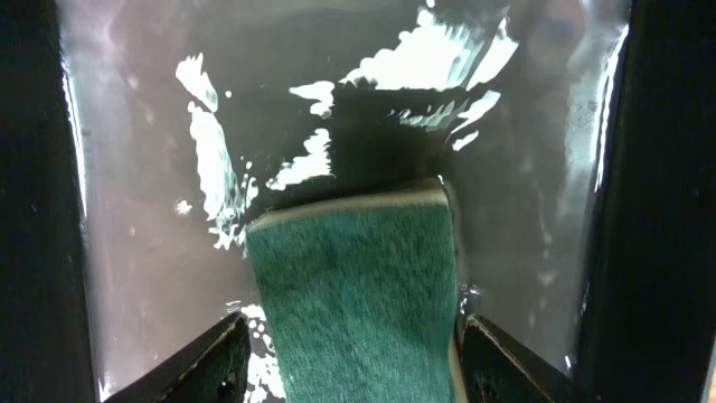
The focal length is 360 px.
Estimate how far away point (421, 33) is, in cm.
11.0
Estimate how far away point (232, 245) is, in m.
0.12
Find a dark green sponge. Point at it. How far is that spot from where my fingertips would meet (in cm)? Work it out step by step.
Where the fingertips would meet: pixel (354, 333), depth: about 9.5 cm
Dark green sponge: pixel (351, 255), depth: about 9.3 cm
Ahead = object depth - fingertip depth = 9.3 - 9.5 = -0.2 cm
Right of the fingertips: about -0.1 cm
Down from the fingertips: about -2.1 cm
Total distance = sqrt(ahead^2 + right^2 + down^2) = sqrt((-0.2)^2 + (-0.1)^2 + (-2.1)^2) = 2.1 cm
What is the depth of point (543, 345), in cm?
12.7
